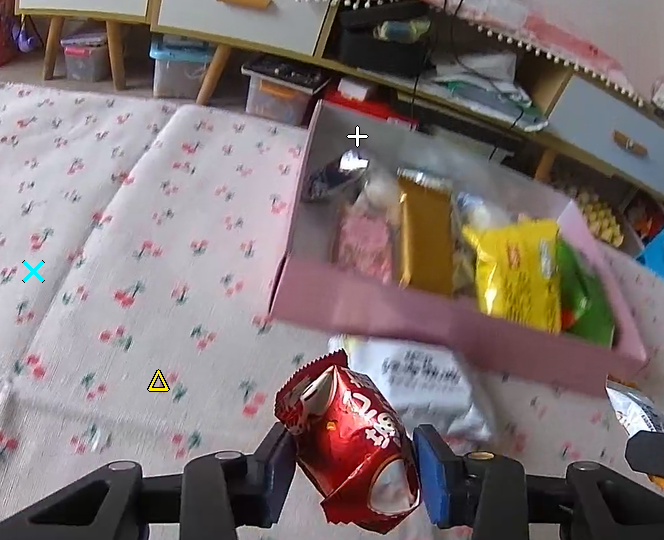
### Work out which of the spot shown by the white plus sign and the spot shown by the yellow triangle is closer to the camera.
The spot shown by the yellow triangle.

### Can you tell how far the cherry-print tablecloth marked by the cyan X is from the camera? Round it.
9 in.

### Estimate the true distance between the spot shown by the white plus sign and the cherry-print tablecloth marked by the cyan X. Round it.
10 in.

